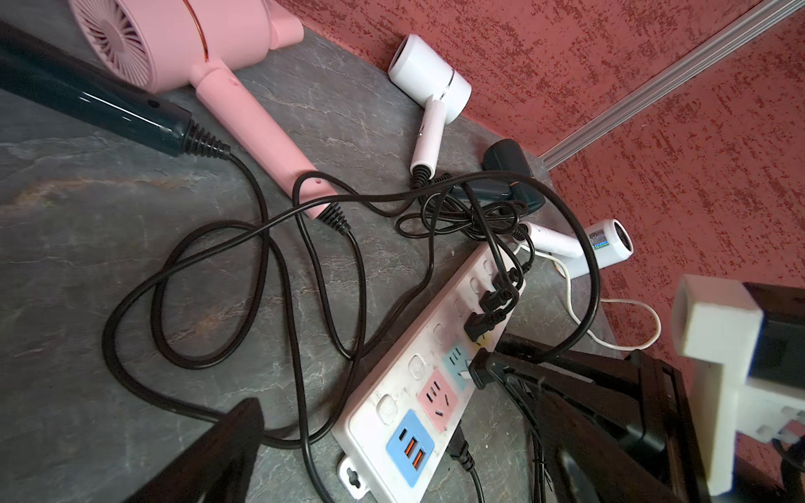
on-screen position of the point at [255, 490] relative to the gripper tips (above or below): below
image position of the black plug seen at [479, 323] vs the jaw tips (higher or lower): higher
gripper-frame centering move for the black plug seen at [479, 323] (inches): 3.1 to the right; 3.9 down
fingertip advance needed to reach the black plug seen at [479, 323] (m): 0.157
